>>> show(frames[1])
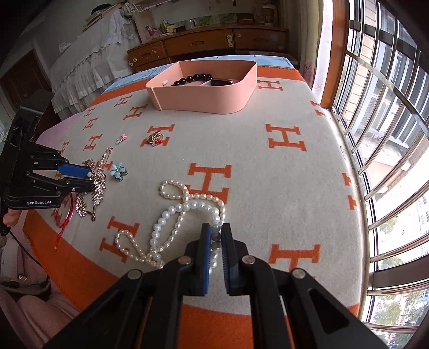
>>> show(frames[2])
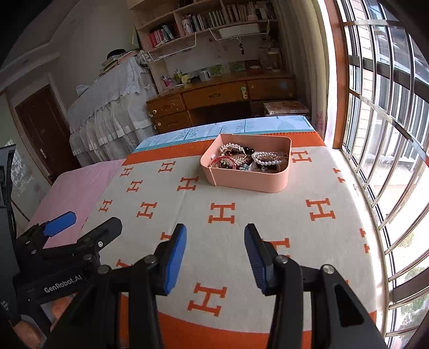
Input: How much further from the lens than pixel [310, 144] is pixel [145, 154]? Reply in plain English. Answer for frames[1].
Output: It's 1.3in deeper.
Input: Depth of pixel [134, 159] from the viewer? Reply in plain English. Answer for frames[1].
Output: I'd say 8.0in.
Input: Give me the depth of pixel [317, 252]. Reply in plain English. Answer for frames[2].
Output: Around 7.4in.
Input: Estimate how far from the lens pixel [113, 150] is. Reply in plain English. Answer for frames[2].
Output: It's about 58.0in away.
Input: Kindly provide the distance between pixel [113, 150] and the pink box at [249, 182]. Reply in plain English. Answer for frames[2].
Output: roughly 66.3in
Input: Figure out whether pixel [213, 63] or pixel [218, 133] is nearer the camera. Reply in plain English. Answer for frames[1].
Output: Pixel [218, 133].
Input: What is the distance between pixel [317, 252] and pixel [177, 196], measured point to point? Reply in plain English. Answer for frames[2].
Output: About 11.3in apart.
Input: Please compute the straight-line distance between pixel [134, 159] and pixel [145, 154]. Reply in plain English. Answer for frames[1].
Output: About 0.7in apart.
